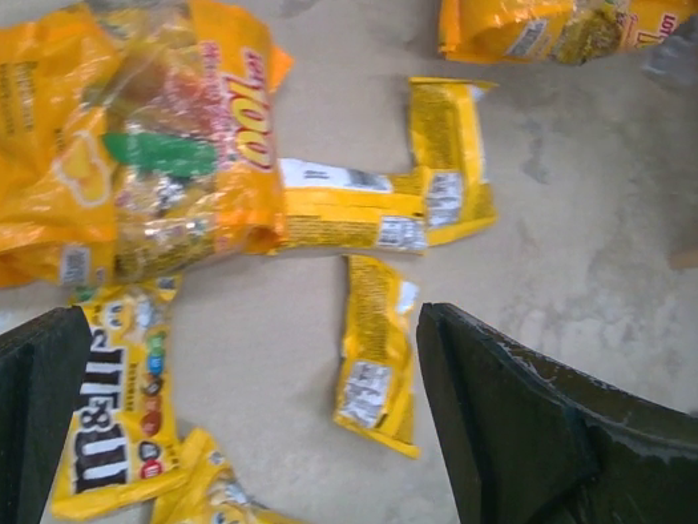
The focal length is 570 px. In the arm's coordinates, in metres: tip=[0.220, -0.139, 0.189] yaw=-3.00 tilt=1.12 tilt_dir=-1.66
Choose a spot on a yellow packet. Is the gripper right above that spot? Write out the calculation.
Yellow packet: pixel (375, 381)
Spot straight below the gripper: (132, 337)
Offset right in the image ≈ 0.145 m
Offset up in the image ≈ -0.022 m
Image right, in the arm's axes = (cos(yaw), sin(yaw)) = (cos(-3.00), sin(-3.00)) = (-0.990, -0.141)
Image up, in the arm's axes = (-sin(yaw), cos(yaw)) = (0.141, -0.990)
Move = offset right · image right + offset up · image up = 0.145 · (-0.990, -0.141) + (-0.022) · (0.141, -0.990) = (-0.147, 0.001) m
Target = tip + move = (0.220, -0.139) + (-0.147, 0.001) = (0.073, -0.138) m
Length of the move = √((-0.147)² + 0.001²) = 0.147 m
Lined up (within 0.02 m)? 0.147 ≥ 0.02, so no
